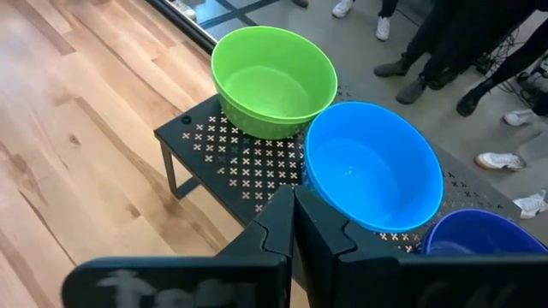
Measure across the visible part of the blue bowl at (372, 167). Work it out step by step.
Physical span ≈ 11.9 cm
Edge pixels: (311, 123), (437, 209)
Span in pixels = √((437 − 311)² + (209 − 123)²) = 153 px
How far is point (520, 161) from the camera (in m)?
1.652
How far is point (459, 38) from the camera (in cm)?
160.4
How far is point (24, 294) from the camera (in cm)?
29.4
